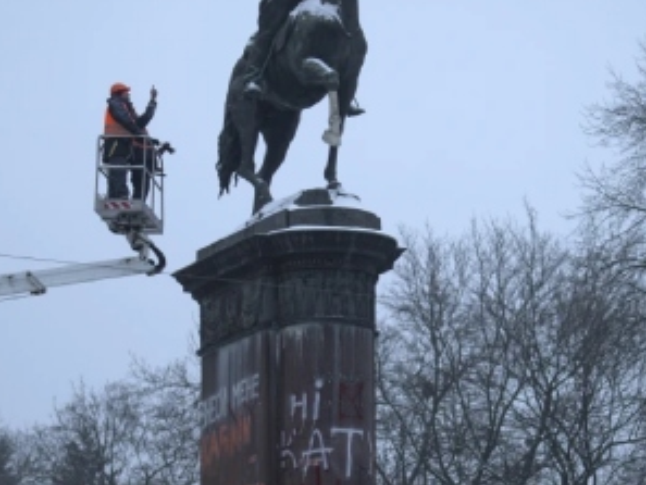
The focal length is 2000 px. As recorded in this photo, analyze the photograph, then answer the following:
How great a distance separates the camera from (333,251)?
28.9m

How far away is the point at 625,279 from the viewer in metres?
38.0

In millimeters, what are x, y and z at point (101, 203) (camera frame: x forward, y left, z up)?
(28998, 3211, 566)

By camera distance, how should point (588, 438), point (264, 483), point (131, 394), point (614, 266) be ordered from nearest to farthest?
1. point (264, 483)
2. point (614, 266)
3. point (588, 438)
4. point (131, 394)

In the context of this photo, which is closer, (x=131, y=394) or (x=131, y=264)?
(x=131, y=264)

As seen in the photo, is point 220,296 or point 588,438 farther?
point 588,438

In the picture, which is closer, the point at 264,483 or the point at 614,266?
the point at 264,483

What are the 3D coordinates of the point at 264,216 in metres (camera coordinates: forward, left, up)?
(29.94, 0.88, 0.39)

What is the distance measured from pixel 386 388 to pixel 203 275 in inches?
978

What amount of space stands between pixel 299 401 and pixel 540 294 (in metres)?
25.4

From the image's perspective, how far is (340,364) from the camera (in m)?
28.5

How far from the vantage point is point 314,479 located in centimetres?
2790

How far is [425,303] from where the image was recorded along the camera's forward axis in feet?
178

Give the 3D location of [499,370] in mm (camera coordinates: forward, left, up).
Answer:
(54214, -4767, -3474)

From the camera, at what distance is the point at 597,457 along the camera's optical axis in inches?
1947

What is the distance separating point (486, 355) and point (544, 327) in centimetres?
180

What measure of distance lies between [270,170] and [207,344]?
3.06 m

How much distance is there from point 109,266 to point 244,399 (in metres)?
2.77

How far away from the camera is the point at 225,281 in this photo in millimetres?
30512

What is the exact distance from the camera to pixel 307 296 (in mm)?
28791

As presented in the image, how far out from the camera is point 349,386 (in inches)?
1119

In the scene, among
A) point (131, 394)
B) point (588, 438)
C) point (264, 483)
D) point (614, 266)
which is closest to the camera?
point (264, 483)

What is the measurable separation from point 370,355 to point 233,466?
2.62 m
